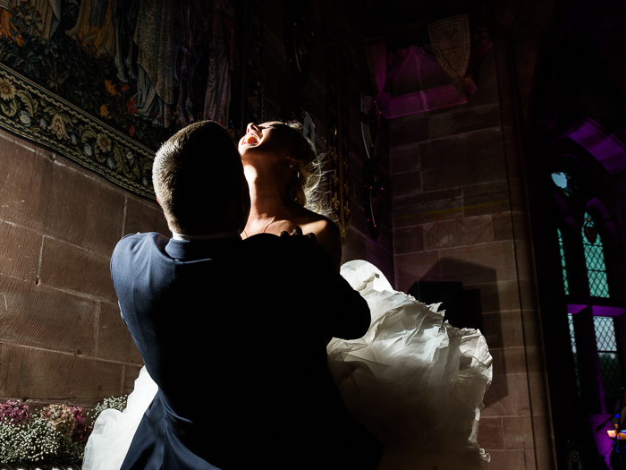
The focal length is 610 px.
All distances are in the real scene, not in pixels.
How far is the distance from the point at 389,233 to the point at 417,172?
829 millimetres

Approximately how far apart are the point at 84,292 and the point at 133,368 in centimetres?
49

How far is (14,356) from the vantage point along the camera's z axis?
2.51 metres

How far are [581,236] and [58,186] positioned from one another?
39.5 ft

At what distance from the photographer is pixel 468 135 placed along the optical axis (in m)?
7.07

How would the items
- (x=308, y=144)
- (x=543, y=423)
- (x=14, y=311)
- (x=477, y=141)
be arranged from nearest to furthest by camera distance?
(x=308, y=144), (x=14, y=311), (x=543, y=423), (x=477, y=141)

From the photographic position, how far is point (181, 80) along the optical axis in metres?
3.72

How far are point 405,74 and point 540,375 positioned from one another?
3.82 metres

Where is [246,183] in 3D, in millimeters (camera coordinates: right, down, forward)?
(-135, -106, 1266)

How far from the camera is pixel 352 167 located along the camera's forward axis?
248 inches

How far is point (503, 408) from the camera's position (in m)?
6.02

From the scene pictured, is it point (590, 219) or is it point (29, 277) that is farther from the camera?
point (590, 219)

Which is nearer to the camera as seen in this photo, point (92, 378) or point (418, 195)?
point (92, 378)

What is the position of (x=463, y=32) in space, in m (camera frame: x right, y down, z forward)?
(1.58, -2.12, 6.32)

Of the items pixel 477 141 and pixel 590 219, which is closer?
pixel 477 141

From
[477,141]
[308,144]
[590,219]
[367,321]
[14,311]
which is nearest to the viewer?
[367,321]

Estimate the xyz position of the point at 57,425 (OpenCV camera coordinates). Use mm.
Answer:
(-1032, 776, 2528)

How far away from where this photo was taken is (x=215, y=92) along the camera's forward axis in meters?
4.02

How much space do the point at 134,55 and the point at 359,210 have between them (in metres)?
3.38

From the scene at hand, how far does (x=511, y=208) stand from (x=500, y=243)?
0.42 m

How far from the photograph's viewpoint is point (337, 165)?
5846 millimetres

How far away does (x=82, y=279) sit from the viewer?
2.92m

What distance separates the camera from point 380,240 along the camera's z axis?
265 inches
